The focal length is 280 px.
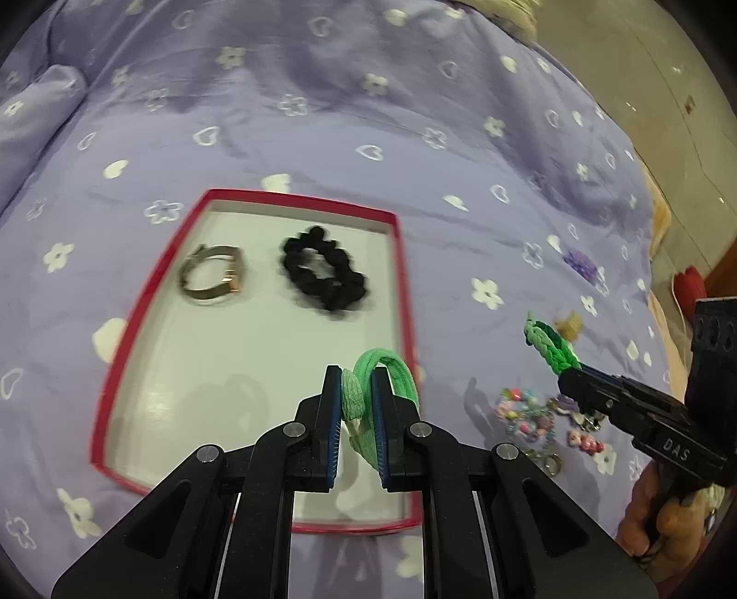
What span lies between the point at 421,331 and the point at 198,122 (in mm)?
423

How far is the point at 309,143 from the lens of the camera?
356 millimetres

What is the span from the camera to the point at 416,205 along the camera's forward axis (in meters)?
0.35

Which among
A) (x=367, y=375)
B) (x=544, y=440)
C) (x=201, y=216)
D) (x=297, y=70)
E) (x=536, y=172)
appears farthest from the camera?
(x=536, y=172)

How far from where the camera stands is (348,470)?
0.17 metres

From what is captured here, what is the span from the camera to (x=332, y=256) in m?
0.25

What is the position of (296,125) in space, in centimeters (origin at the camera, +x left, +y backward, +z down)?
(8.8, -35.8, -26.4)

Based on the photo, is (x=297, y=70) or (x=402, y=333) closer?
(x=402, y=333)

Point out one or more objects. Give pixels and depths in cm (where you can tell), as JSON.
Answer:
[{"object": "light green hair tie", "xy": [353, 396]}, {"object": "watch", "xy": [213, 276], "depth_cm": 23.5}, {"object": "bed", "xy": [323, 115], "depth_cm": 37.6}, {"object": "red tray", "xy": [401, 277], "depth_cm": 25.0}, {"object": "black scrunchie", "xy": [325, 272], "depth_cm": 25.9}]

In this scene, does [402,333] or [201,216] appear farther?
[201,216]

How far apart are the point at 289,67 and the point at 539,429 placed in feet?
1.89

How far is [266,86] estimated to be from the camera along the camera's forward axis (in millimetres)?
333

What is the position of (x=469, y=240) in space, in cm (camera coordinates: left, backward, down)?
(-14.6, -34.1, -8.1)

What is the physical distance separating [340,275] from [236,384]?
0.416 feet

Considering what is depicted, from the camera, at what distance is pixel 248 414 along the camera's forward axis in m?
0.18

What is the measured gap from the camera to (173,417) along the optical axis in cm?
15.7

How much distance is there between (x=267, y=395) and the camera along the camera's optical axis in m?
0.19

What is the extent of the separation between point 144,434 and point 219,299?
5.05 inches
